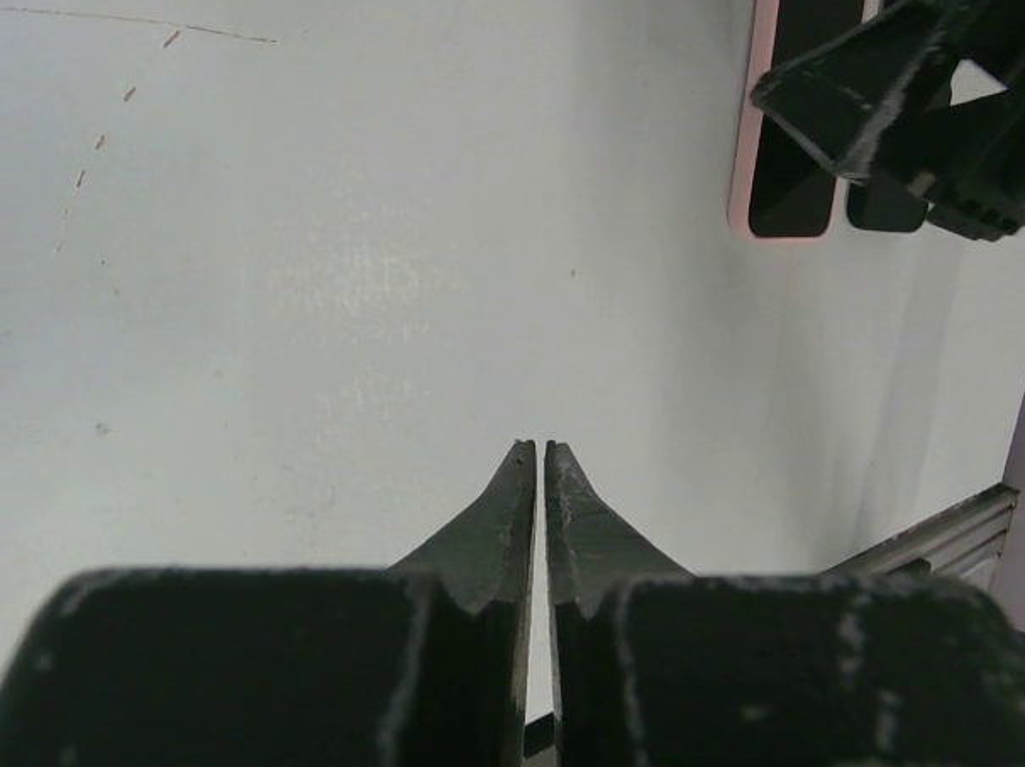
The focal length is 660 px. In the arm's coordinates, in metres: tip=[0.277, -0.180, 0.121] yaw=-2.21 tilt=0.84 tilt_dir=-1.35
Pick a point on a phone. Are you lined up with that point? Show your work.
Phone: pixel (807, 5)
Spot straight below the gripper: (359, 348)
Offset right in the image ≈ 0.228 m
Offset up in the image ≈ 0.134 m
Image right, in the arm's axes = (cos(yaw), sin(yaw)) = (cos(-2.21), sin(-2.21)) = (-0.597, -0.803)
Image up, in the arm's axes = (-sin(yaw), cos(yaw)) = (0.803, -0.597)
Move = offset right · image right + offset up · image up = 0.228 · (-0.597, -0.803) + 0.134 · (0.803, -0.597) = (-0.029, -0.263) m
Goal = tip + move = (0.277, -0.180) + (-0.029, -0.263) = (0.248, -0.443) m
Distance to move = √((-0.029)² + (-0.263)²) = 0.265 m
Lined up (within 0.02 m)? 0.265 ≥ 0.02, so no
